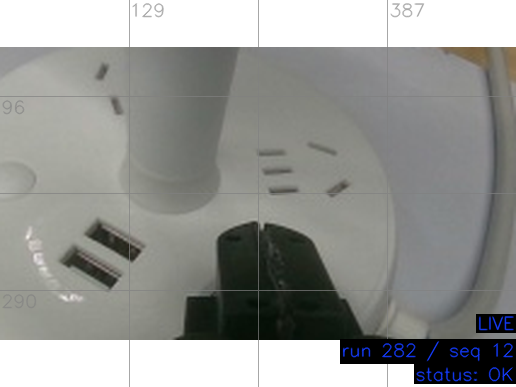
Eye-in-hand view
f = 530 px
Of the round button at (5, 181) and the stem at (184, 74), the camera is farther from the round button.
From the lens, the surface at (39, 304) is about 10 centimeters away.
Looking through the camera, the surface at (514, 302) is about 17 centimeters away.
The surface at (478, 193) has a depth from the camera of 19 centimeters.
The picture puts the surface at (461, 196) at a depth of 19 centimeters.
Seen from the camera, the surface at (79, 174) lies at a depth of 13 centimeters.
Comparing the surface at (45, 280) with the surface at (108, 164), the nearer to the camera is the surface at (45, 280).
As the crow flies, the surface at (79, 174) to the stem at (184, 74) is 5 centimeters.
